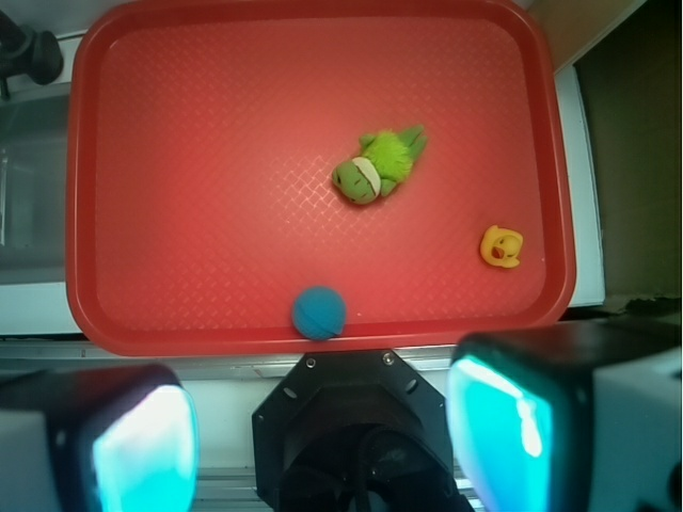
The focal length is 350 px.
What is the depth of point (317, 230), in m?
0.285
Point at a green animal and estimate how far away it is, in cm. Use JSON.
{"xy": [379, 166], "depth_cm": 26.7}
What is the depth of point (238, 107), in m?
0.290
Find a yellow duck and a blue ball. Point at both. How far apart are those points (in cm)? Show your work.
Yellow duck: at (501, 246), depth ≈ 27.5 cm
Blue ball: at (320, 312), depth ≈ 25.5 cm
Offset in the image plane ≈ 15.0 cm
Depth offset = 27.5 − 25.5 = 2.0 cm
Distance = √(offset in the image plane² + depth offset²) = √(15.0² + 2.0²) = 15.1 cm
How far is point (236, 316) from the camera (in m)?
0.279
